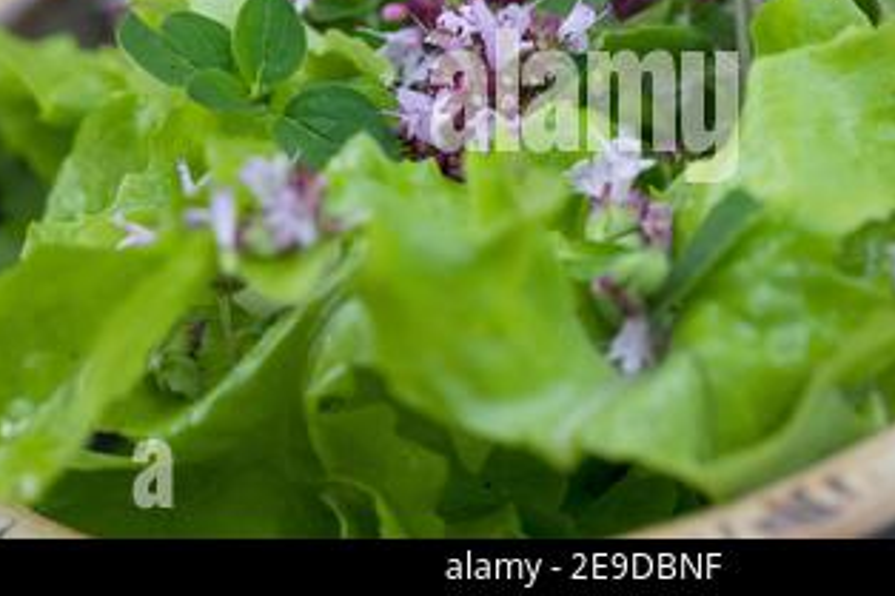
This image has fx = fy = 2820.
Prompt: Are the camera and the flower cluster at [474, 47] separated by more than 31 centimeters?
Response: Yes.

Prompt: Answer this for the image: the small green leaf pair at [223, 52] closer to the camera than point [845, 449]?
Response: No.

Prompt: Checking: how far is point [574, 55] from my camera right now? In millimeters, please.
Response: 462 millimeters.

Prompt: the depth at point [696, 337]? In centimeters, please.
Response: 40.5 centimeters.

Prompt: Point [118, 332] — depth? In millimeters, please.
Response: 398 millimeters.

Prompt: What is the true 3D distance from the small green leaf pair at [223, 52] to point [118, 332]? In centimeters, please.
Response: 8.2 centimeters.

